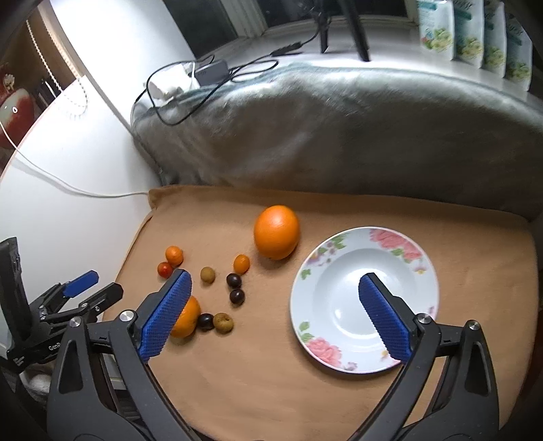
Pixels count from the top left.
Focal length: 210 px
(1) At what distance from the camera does the plate located at 339,300 appear?
[1] 239 millimeters [2] 991 millimeters [3] 486 millimeters [4] 117 millimeters
Solution: [1] 239 millimeters
(2) Need to know the nearer one: the surface at 272,292 or the surface at 395,102.
[1] the surface at 395,102 [2] the surface at 272,292
Solution: [1] the surface at 395,102
(3) Looking at this photo, what's the depth of the surface at 363,225?
[1] 142 millimeters [2] 36 millimeters [3] 283 millimeters [4] 71 millimeters
Solution: [3] 283 millimeters
(4) Tell me the distance from the viewpoint to the surface at 152,130.
[1] 348 millimeters [2] 515 millimeters [3] 1125 millimeters [4] 761 millimeters
Solution: [1] 348 millimeters
(5) distance camera the surface at 210,275
[1] 218 millimeters [2] 313 millimeters
Solution: [2] 313 millimeters
